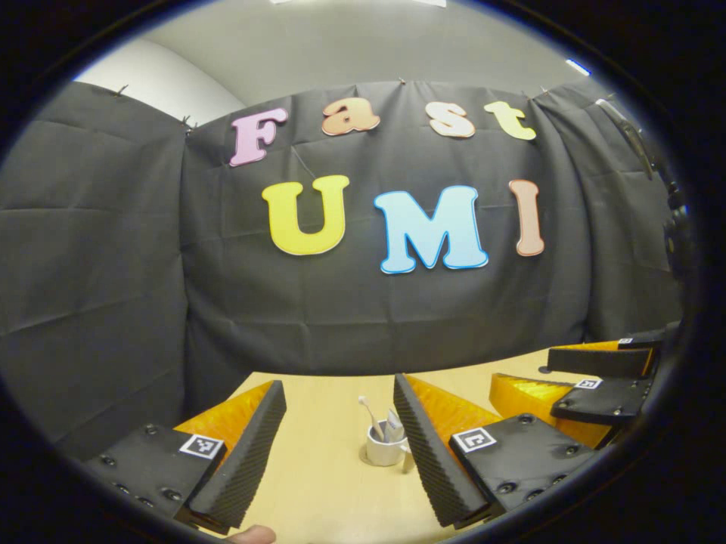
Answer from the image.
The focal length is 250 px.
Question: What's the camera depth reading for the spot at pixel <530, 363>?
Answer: 68.3 cm

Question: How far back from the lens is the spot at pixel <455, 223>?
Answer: 79.2 cm

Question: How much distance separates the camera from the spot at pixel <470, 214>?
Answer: 78.6 cm

